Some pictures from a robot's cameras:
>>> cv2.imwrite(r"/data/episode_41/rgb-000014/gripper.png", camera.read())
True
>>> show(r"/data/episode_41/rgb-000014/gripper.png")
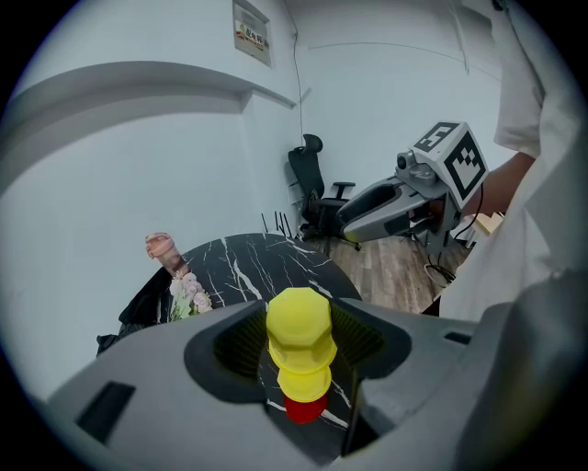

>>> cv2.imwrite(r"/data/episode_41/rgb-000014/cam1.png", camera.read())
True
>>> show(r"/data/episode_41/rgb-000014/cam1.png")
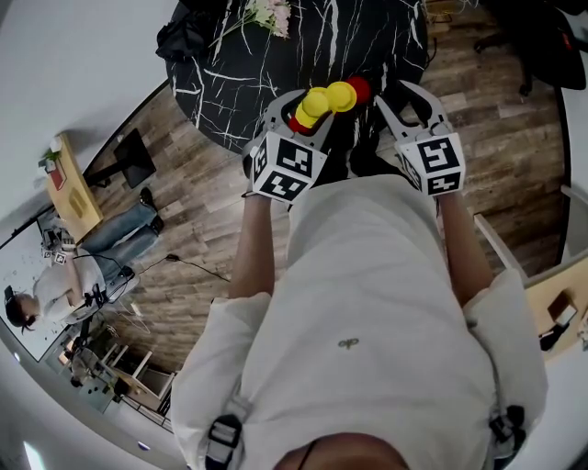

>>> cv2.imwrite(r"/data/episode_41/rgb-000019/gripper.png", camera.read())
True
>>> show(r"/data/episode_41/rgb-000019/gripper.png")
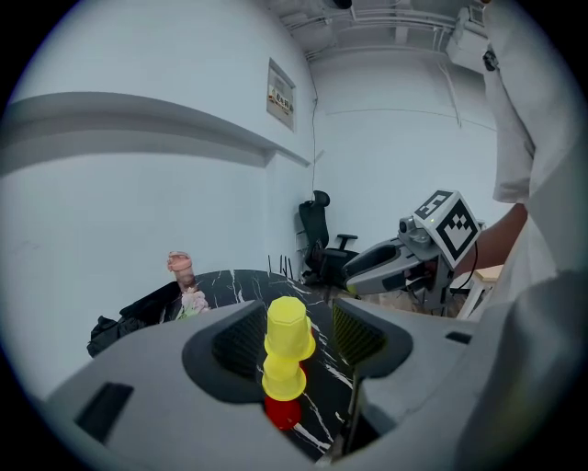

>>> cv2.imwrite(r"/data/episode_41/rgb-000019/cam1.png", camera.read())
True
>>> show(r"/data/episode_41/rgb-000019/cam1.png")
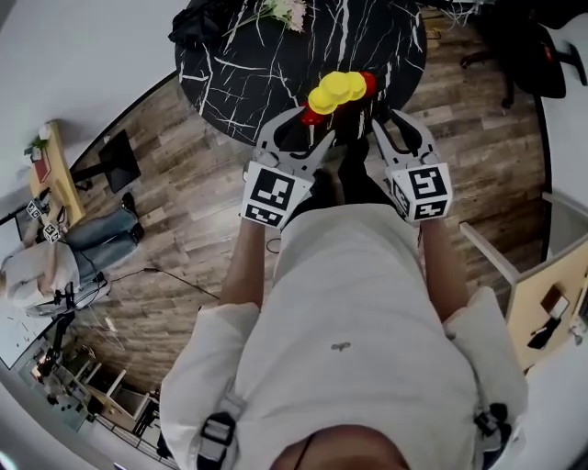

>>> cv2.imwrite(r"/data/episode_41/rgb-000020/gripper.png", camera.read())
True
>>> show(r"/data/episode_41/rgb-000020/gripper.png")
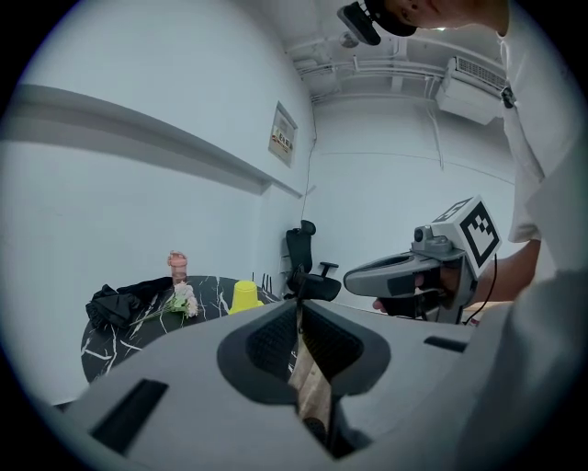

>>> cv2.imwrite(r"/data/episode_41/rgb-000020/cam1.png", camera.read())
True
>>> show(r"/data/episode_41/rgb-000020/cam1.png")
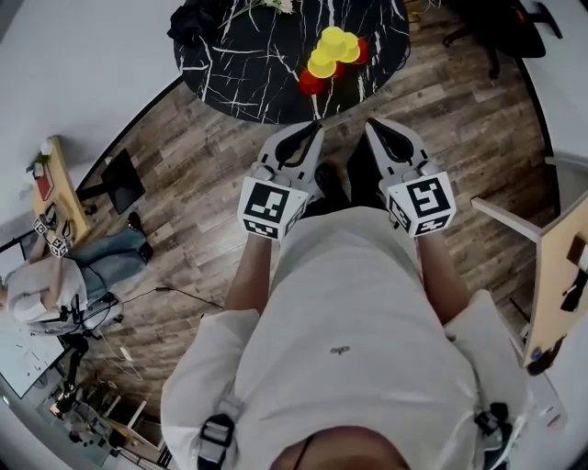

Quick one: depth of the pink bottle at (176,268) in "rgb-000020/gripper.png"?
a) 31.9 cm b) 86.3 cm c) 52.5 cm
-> c)
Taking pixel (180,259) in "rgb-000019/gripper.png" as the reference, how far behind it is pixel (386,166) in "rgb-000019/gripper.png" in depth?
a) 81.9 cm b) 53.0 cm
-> a)
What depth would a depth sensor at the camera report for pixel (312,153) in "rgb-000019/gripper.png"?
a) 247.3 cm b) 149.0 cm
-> b)
